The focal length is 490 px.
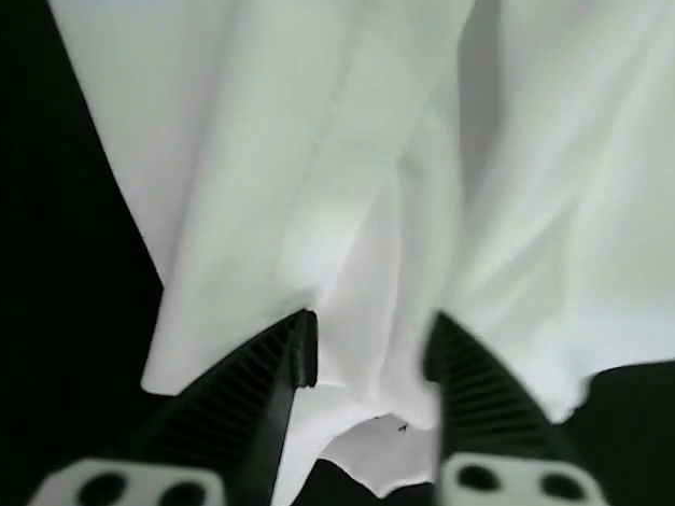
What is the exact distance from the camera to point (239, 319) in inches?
6.35

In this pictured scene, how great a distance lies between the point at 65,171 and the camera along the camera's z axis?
0.137 meters

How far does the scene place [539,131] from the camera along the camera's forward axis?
0.463ft

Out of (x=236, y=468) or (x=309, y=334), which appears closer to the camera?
(x=236, y=468)

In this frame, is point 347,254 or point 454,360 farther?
point 347,254

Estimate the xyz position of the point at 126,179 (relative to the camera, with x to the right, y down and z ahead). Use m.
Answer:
(-0.064, -0.022, 0.147)

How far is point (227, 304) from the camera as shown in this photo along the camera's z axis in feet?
0.523

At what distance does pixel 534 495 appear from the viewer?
3.28 inches

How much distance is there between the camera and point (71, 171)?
0.451ft

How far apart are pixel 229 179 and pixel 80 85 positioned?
47mm

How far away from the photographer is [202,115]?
0.144 meters

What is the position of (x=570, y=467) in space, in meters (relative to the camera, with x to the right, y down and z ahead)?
(0.042, 0.039, 0.089)

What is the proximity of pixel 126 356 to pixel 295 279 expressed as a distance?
0.199 feet

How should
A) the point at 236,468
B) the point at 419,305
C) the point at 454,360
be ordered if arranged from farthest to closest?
the point at 419,305 > the point at 454,360 > the point at 236,468

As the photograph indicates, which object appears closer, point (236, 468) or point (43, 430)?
point (236, 468)

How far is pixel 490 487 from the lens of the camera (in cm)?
8.8

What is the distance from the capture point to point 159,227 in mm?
154

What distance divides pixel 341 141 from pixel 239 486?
97mm

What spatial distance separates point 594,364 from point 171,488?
0.149 meters

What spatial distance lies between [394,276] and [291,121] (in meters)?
0.058

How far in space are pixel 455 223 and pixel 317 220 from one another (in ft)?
0.142

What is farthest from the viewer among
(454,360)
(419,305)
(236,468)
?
(419,305)

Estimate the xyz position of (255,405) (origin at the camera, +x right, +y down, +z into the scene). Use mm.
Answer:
(-19, 35, 111)
